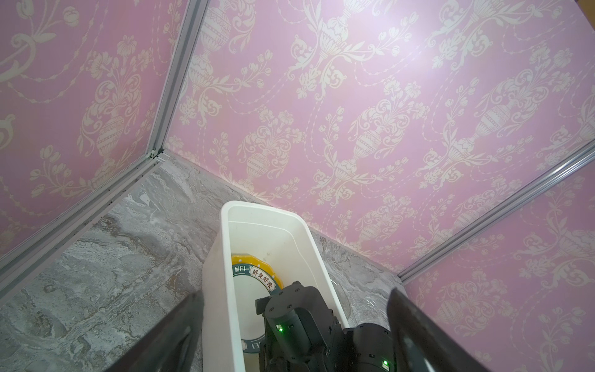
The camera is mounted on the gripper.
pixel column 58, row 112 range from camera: 0.327m.
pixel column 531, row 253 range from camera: 0.711m.
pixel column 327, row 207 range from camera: 0.851m.
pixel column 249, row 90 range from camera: 0.639m.
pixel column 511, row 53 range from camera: 0.579m.
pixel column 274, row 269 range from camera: 0.580m.
